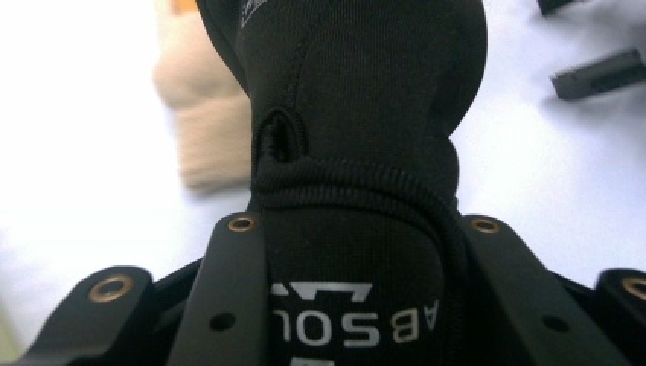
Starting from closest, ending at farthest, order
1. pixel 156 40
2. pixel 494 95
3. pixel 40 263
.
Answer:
pixel 40 263
pixel 494 95
pixel 156 40

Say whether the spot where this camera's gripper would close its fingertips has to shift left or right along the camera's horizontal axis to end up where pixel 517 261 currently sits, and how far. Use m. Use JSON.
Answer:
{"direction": "right", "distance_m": 0.031}

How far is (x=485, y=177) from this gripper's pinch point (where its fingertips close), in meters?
0.123

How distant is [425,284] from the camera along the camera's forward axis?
0.207 ft

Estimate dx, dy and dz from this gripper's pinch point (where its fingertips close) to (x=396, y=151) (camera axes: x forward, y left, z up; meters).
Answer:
(-0.042, -0.006, 0.009)

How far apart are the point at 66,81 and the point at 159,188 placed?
0.118 meters

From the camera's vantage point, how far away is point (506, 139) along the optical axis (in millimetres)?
207

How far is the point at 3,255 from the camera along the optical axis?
0.619ft

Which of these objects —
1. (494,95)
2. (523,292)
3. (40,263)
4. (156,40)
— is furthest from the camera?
(156,40)

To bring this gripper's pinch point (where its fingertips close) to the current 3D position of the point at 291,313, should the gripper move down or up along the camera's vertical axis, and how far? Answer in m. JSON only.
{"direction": "down", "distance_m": 0.022}

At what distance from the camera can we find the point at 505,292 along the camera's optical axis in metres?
0.060

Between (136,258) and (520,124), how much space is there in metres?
0.248

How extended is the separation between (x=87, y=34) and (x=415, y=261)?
0.304 metres

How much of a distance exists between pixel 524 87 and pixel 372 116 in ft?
0.669

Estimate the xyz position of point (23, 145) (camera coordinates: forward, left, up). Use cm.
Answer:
(21.6, 19.7, 2.5)

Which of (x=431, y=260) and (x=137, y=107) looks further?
(x=137, y=107)

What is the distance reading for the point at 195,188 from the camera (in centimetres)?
19.5

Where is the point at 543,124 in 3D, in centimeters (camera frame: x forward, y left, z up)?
(21.1, -14.1, 3.8)

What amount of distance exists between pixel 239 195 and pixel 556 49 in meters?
0.242

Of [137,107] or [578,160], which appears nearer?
[578,160]

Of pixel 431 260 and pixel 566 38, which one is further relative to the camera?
pixel 566 38

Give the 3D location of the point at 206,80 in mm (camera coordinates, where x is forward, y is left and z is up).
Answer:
(199, 71, 62)

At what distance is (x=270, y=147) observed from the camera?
3.04 inches

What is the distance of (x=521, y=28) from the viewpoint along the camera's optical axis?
241mm

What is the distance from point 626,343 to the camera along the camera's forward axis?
6.0 cm

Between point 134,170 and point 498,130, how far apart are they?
232 millimetres

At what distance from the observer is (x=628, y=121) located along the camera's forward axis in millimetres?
210
